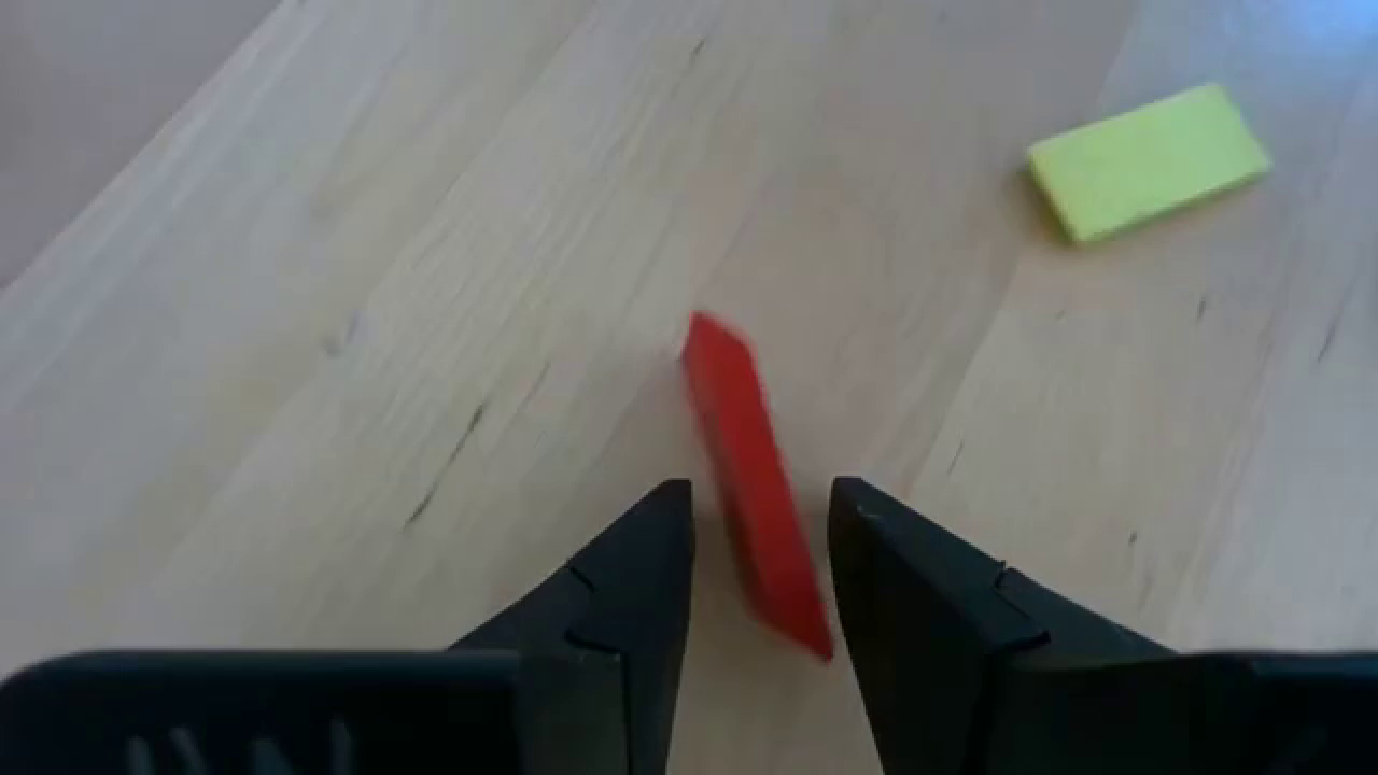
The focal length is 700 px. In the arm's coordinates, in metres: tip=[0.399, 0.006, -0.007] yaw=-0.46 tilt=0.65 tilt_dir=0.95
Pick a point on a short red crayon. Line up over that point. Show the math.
Short red crayon: pixel (752, 485)
Going straight down, the gripper lands at: (760, 515)
Error right in the picture ≈ -0.004 m
Error up in the picture ≈ 0.003 m
Picture right, in the arm's axes = (cos(yaw), sin(yaw)) = (cos(-0.46), sin(-0.46)) = (0.896, -0.444)
Picture up, in the arm's axes = (-sin(yaw), cos(yaw)) = (0.444, 0.896)
Move = error right · picture right + error up · picture up = -0.004 · (0.896, -0.444) + 0.003 · (0.444, 0.896) = (-0.002, 0.004) m
New position = tip + move = (0.399, 0.006) + (-0.002, 0.004) = (0.397, 0.010) m
Length of the move = √((-0.002)² + 0.004²) = 0.004 m
Lined up to begin with (within 0.02 m)? 0.004 < 0.02, so yes
